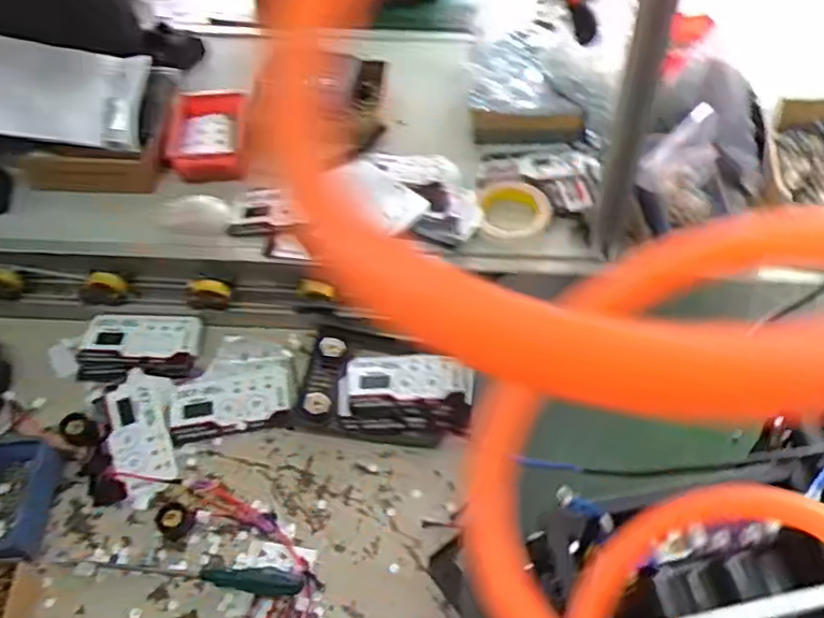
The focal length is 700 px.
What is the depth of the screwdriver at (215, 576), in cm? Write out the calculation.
Edge pixels: (69, 564), (289, 570)
Actual span parallel to the image plane ≈ 24.3 cm
Span in the image = sqrt((289 - 69)^2 + (570 - 564)^2) = 220 px
Distance = focal length * actual span / span in the image = 700 * 24.3 / 220 = 77.3 cm
